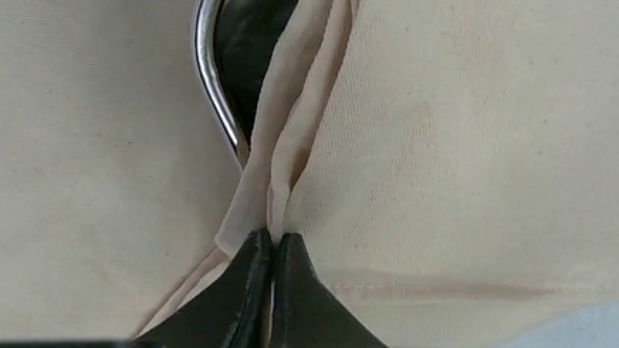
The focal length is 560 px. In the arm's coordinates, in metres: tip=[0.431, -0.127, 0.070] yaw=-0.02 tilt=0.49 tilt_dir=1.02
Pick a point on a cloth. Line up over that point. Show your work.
Cloth: pixel (506, 129)
Going straight down, the gripper lands at: (247, 161)
Offset right in the picture: about 0.070 m
Offset up in the picture: about 0.022 m
Picture right, in the arm's axes = (cos(yaw), sin(yaw)) = (cos(-0.02), sin(-0.02)) = (1.000, -0.020)
Picture up, in the arm's axes = (-sin(yaw), cos(yaw)) = (0.020, 1.000)
Move = offset right * picture right + offset up * picture up = 0.070 * (1.000, -0.020) + 0.022 * (0.020, 1.000) = (0.070, 0.021) m
Target = tip + move = (0.431, -0.127) + (0.070, 0.021) = (0.501, -0.106) m
Distance to move = sqrt(0.070^2 + 0.021^2) = 0.073 m
Lined up already (within 0.02 m)? 0.073 >= 0.02, so no
